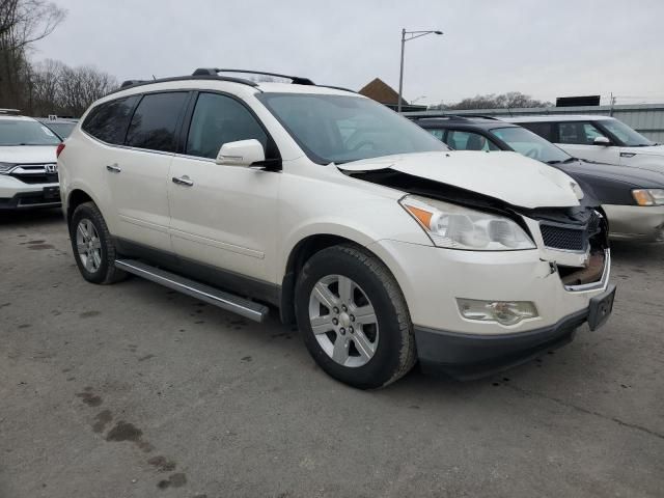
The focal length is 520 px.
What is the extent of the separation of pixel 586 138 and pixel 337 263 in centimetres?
707

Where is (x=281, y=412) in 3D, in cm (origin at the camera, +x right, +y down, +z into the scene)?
(-27, 87, 276)

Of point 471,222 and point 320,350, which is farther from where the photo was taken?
point 320,350

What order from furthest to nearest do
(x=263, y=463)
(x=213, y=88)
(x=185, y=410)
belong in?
(x=213, y=88), (x=185, y=410), (x=263, y=463)

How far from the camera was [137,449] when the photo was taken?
245 centimetres

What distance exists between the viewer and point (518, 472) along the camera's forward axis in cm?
227

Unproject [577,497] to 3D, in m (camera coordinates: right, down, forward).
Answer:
(1.00, 1.01, 2.12)

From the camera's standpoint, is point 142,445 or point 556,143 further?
point 556,143

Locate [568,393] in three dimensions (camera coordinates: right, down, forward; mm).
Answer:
(1332, 817, 2938)

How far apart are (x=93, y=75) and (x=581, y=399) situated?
6651 cm

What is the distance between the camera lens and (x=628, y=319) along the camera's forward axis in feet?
13.4

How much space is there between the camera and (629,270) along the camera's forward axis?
5512 millimetres

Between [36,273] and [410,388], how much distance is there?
432 cm

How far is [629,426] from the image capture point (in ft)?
8.58

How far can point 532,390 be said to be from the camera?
9.77ft

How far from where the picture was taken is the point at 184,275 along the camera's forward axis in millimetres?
4145

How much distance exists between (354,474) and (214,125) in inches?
99.7

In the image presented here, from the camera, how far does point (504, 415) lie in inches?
107

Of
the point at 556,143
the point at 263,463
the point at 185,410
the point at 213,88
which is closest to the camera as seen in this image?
the point at 263,463

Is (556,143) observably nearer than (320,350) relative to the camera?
No

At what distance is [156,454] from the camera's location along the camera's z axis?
241 cm

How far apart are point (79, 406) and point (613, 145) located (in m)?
8.15

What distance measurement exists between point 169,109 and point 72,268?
254 cm
